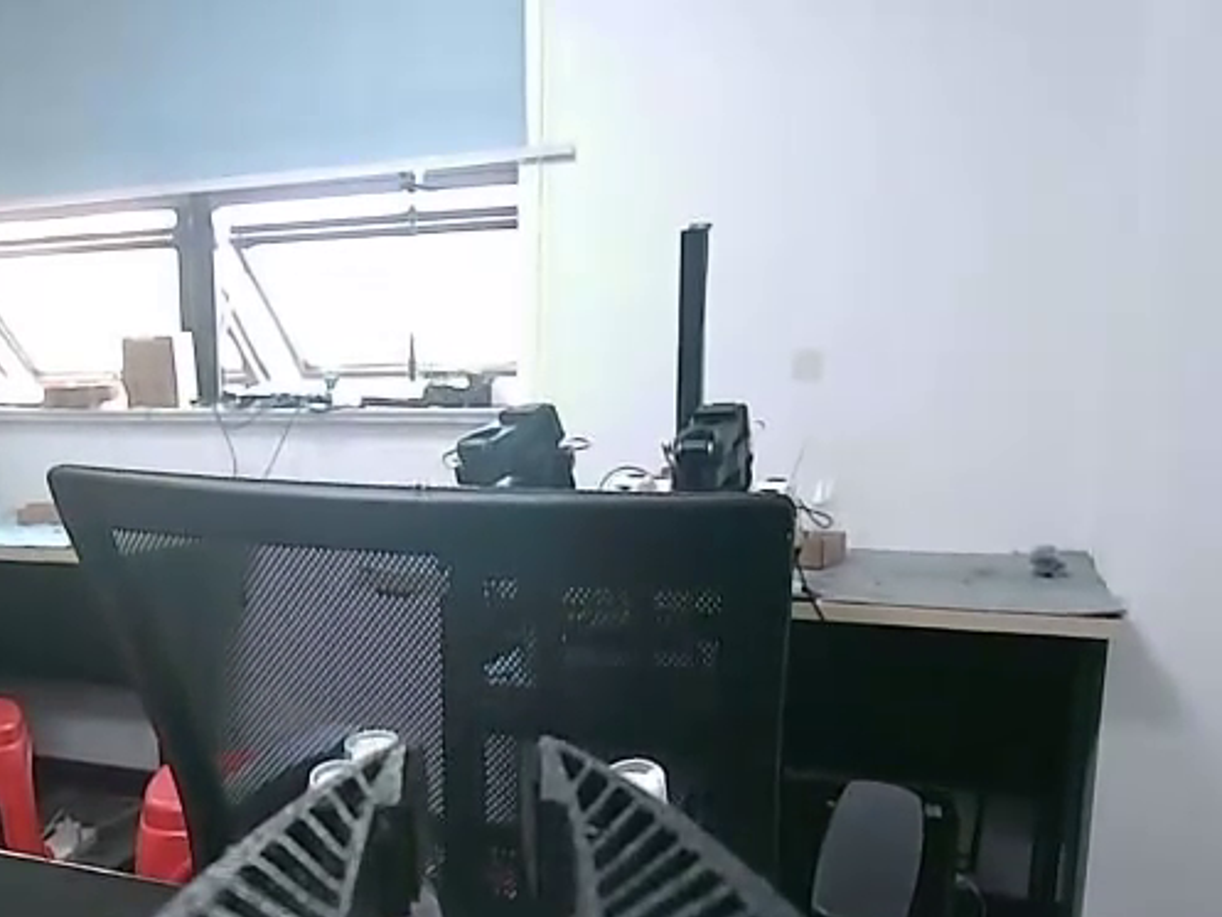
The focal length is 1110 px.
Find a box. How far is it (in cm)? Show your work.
Position in the image: (158, 365)
Edge pixels: (159, 338), (159, 406)
Size in pixels = 406 − 338 = 68 px
Real size ≈ 14.6 cm
Depth = focal length × real size ÷ size in pixels = 1110 × 14.6 ÷ 68 = 238.3 cm
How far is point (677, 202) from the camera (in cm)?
197.3
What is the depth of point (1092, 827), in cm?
171.8
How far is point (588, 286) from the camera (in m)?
2.060
